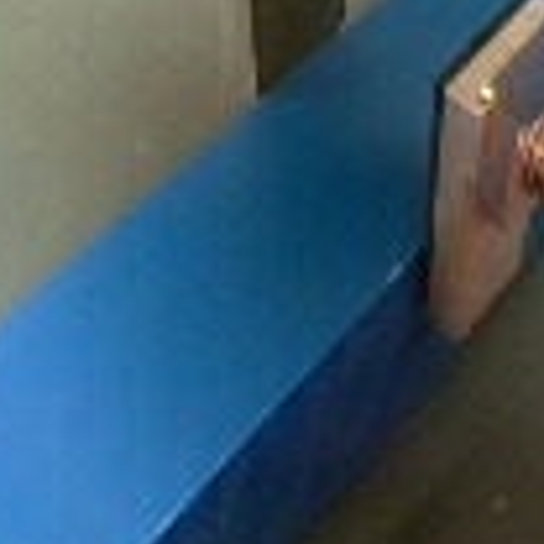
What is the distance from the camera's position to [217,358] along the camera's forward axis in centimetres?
11.4

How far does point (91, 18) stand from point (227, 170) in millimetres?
111

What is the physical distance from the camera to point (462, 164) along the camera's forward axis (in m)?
0.110

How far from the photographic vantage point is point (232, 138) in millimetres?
138

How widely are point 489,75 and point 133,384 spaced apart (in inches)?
2.24

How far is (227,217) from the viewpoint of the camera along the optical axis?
12.8cm

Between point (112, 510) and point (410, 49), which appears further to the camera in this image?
point (410, 49)

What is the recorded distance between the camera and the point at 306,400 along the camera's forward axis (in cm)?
11.5

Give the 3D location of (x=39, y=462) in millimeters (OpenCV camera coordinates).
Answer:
(-30, 19, 106)

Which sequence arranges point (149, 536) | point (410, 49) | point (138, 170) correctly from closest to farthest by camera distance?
point (149, 536)
point (410, 49)
point (138, 170)

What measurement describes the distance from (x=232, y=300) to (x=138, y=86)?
0.108 m

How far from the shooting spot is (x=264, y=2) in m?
0.143

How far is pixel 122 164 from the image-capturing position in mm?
202

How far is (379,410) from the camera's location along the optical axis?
13.5cm

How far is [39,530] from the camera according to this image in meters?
0.101

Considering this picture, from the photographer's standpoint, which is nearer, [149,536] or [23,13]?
[149,536]

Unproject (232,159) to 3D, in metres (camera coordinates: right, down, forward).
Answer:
(-0.006, -0.013, 0.134)

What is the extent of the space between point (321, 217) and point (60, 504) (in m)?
0.050

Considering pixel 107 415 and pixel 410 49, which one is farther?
pixel 410 49

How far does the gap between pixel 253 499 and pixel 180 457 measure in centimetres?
1.4

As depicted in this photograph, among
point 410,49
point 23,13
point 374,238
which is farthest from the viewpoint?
point 23,13

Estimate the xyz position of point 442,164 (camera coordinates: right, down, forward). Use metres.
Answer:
(0.024, -0.011, 0.114)

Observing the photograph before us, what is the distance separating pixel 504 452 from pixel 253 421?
0.246ft
